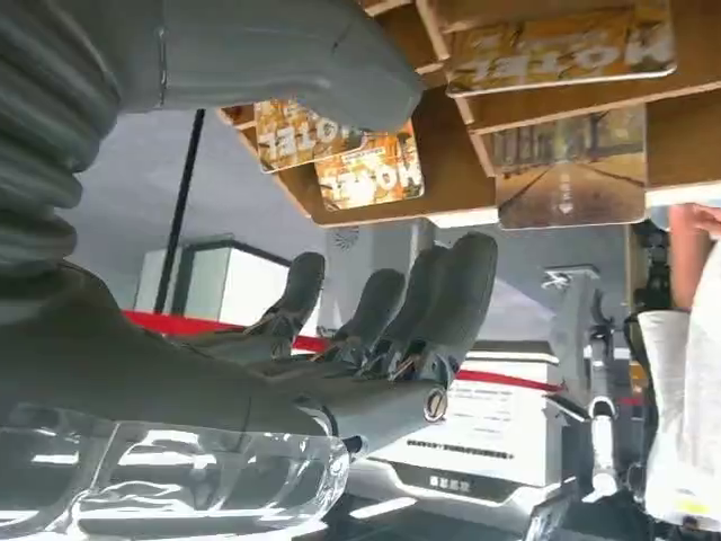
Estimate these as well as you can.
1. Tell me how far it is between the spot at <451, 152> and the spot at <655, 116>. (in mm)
Around 80 millimeters.
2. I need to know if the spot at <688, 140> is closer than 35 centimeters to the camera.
Yes.
